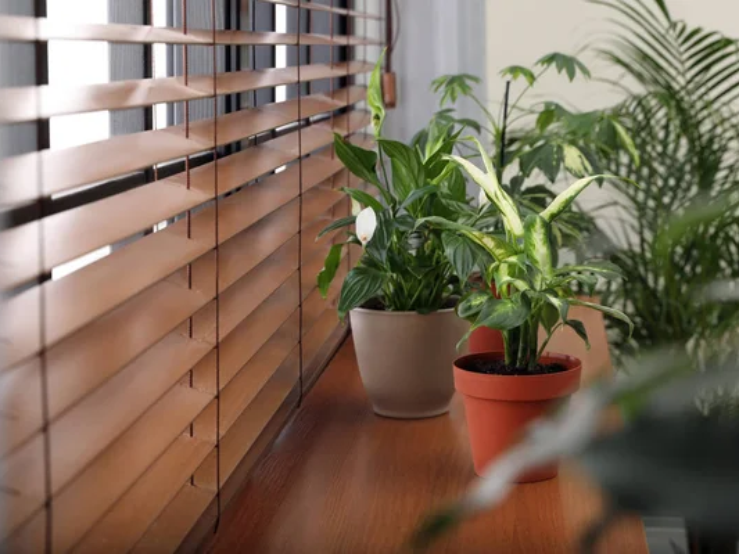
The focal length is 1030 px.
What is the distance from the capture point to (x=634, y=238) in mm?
3240

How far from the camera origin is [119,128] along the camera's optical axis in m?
1.17

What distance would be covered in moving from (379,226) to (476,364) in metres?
0.22

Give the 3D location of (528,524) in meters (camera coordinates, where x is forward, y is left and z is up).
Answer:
(1.17, -0.18, -0.28)

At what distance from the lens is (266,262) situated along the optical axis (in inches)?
57.7

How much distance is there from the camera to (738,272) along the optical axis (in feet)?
8.83

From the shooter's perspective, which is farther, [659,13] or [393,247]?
[659,13]

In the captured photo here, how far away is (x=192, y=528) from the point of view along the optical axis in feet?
3.43

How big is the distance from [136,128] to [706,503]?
1057 millimetres

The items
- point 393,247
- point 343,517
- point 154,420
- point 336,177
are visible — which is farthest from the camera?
point 336,177

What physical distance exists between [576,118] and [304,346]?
0.74m

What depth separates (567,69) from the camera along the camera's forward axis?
6.65 feet

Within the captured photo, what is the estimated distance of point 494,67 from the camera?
324 centimetres

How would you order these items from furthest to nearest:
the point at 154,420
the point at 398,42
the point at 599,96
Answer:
the point at 599,96 → the point at 398,42 → the point at 154,420

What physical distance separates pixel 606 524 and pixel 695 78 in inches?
113

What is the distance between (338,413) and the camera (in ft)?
5.17

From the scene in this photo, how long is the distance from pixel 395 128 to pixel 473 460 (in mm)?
1511

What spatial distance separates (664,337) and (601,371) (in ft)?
8.37

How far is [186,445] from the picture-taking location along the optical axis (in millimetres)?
1080

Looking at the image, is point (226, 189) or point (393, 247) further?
point (393, 247)

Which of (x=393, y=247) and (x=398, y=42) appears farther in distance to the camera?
(x=398, y=42)

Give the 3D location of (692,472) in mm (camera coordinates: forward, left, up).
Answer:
(256, -81, -49)

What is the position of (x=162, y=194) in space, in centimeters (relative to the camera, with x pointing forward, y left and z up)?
(94, 19, 8)
